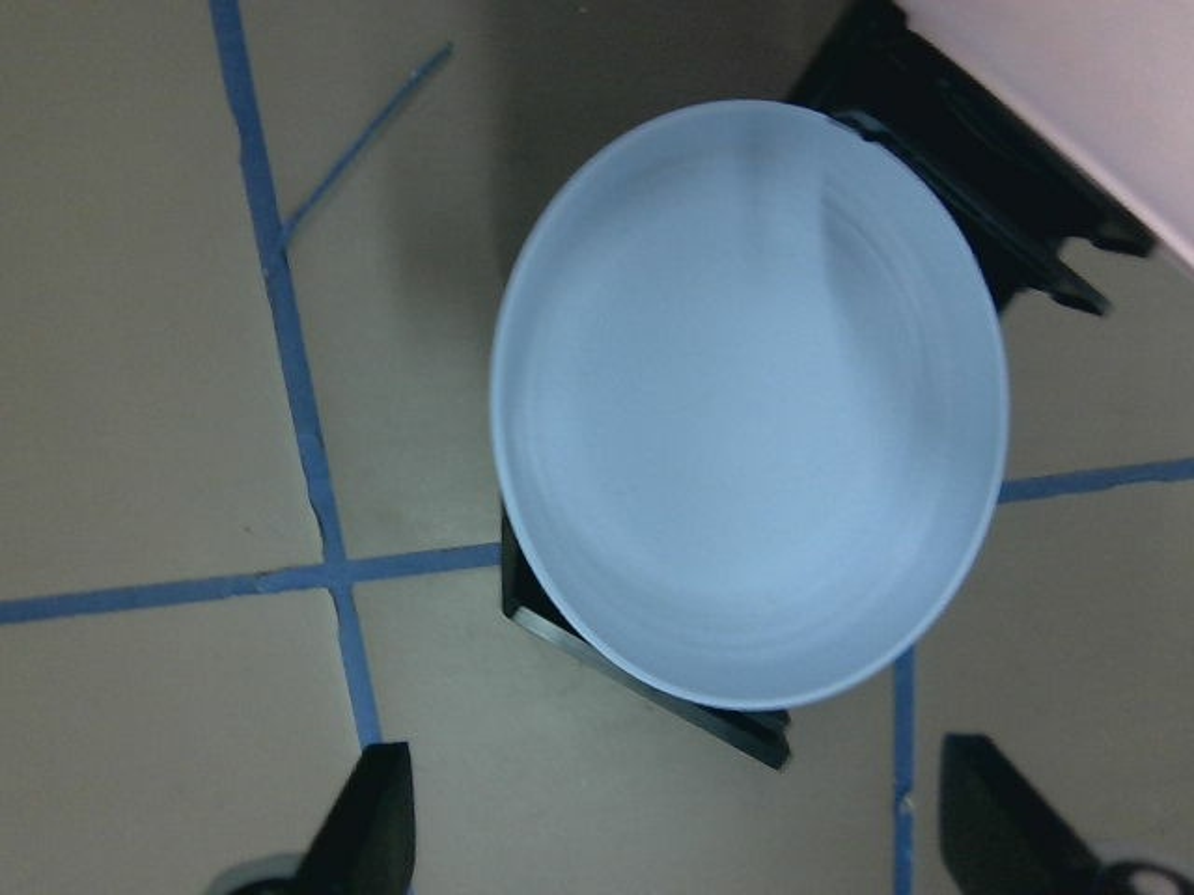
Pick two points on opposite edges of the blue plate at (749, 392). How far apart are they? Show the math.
Real size ≈ 19.9 cm
Edges: (749, 101), (749, 713)
Size in the image = 713 − 101 = 612 px
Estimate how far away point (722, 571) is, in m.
0.339
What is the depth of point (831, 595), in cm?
33.7
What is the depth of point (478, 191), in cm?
32.6
